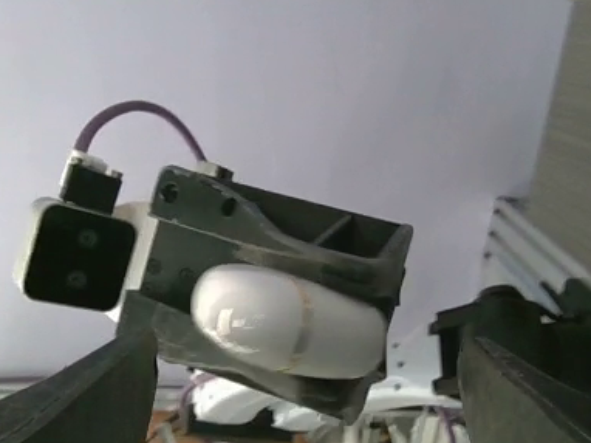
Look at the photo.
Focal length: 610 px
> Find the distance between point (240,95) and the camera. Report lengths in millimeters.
It's roughly 691 mm from the lens.
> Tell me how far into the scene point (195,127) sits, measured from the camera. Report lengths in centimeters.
The camera is 70.0 cm from point (195,127).
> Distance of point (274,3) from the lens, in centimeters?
I'd estimate 66.2 cm.
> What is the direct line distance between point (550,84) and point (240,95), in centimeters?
My estimate is 35.5 cm.
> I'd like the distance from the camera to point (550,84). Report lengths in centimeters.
Point (550,84) sits about 70.3 cm away.
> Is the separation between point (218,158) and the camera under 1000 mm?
yes
